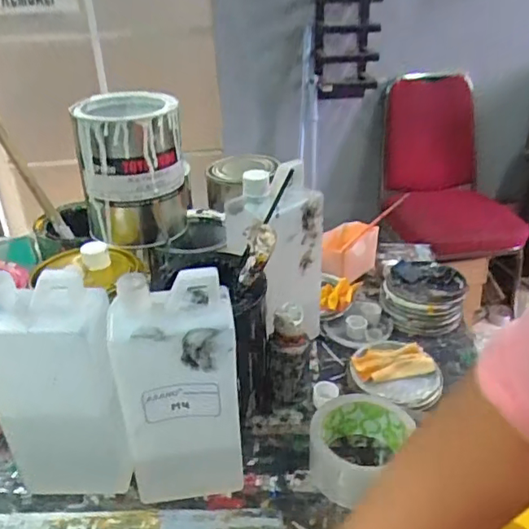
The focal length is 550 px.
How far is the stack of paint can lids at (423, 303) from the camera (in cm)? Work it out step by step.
Opposite edges: (379, 298), (465, 298)
True size ≈ 11.4 cm
Size in pixels = 465 - 379 = 86 px
Distance = focal length * true size / size in pixels = 550 * 11.4 / 86 = 72.9 cm
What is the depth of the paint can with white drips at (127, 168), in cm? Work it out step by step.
Opposite edges: (128, 90), (128, 247)
True size ≈ 16.7 cm
Size in pixels = 247 - 90 = 157 px
Distance = focal length * true size / size in pixels = 550 * 16.7 / 157 = 58.5 cm
